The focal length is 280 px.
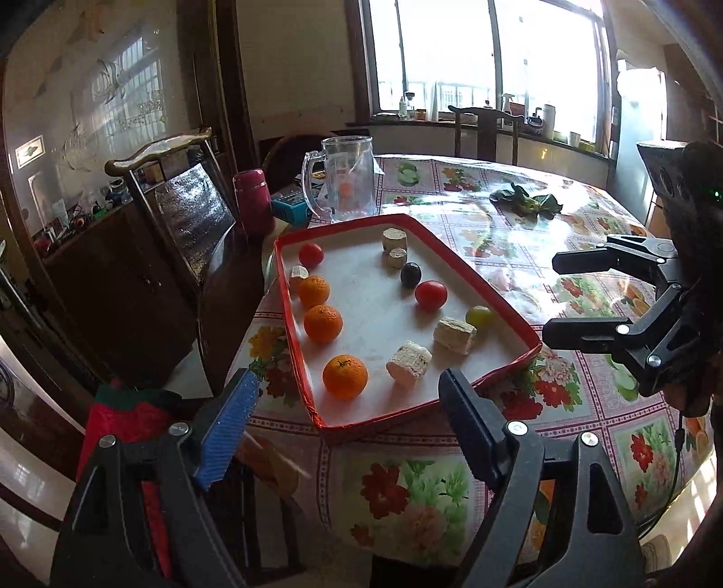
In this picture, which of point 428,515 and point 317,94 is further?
point 317,94

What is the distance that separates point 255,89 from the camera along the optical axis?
4.673ft

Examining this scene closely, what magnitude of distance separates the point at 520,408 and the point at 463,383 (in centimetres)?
14.5

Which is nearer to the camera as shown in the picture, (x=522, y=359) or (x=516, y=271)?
(x=522, y=359)

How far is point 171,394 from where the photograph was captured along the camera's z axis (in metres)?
0.46

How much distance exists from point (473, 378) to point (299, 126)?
1.91 meters

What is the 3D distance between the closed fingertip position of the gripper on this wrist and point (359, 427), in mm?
65

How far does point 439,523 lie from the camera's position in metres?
0.13

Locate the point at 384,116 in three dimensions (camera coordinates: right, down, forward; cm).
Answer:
(23.8, -114.7, 149.6)

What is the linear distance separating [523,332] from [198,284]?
0.73 metres

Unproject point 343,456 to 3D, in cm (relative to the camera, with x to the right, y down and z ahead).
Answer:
(-0.3, 11.6, 18.0)

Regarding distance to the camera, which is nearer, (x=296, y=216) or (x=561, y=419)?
(x=561, y=419)

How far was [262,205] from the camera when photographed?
1.675 ft

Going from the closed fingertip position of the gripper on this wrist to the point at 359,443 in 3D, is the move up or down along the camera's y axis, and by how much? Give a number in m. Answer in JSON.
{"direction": "down", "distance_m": 0.073}

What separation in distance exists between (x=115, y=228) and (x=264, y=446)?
3.444 feet

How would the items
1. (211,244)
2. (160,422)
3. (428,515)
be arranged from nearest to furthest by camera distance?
(428,515) → (160,422) → (211,244)

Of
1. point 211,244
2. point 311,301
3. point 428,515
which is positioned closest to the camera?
point 428,515

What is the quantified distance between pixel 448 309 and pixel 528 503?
0.832 feet

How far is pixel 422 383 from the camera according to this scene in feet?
0.72

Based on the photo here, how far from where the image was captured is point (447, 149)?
4.812 feet

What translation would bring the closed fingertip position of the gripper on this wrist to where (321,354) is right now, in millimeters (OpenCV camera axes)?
(-23, 18, 122)

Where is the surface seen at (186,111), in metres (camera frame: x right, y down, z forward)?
(-0.937, -1.075, 1.153)

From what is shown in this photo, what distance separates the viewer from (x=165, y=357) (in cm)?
105.3

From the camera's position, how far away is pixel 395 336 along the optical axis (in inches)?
10.31

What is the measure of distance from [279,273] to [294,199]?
0.25 m

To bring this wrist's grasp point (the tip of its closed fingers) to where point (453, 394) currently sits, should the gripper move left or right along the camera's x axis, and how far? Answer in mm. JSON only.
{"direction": "right", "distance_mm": 41}

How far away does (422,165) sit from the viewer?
1.908ft
